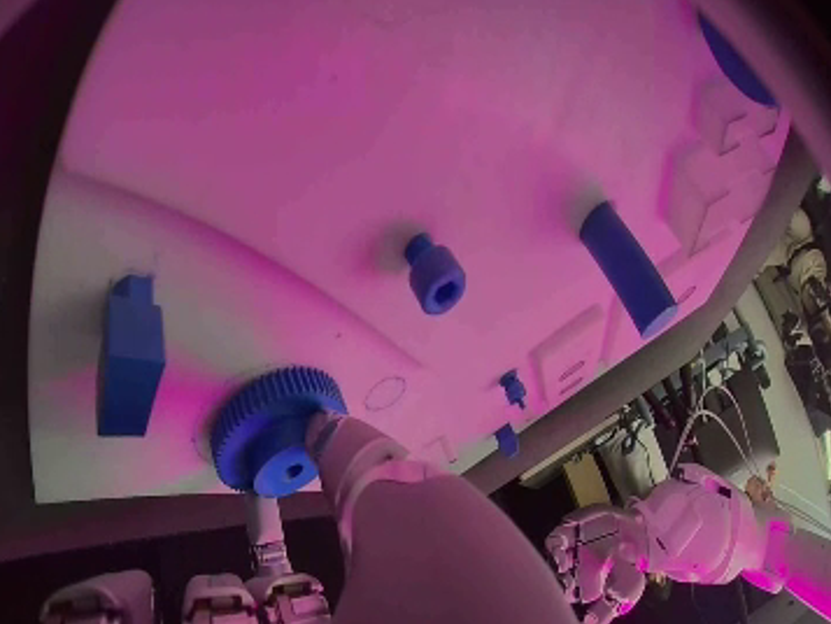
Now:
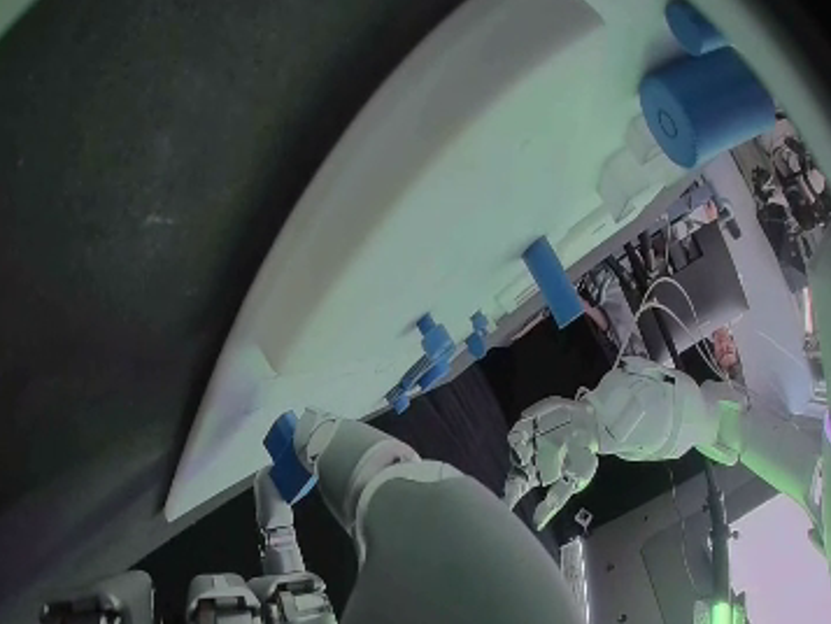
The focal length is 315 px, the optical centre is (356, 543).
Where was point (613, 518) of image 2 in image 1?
out of view
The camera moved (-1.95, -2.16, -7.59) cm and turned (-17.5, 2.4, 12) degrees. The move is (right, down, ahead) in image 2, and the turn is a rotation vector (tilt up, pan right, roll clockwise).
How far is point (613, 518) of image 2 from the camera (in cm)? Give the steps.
In image 1: out of view, so can't triangulate
Depth by eye ≈ 229.9 cm
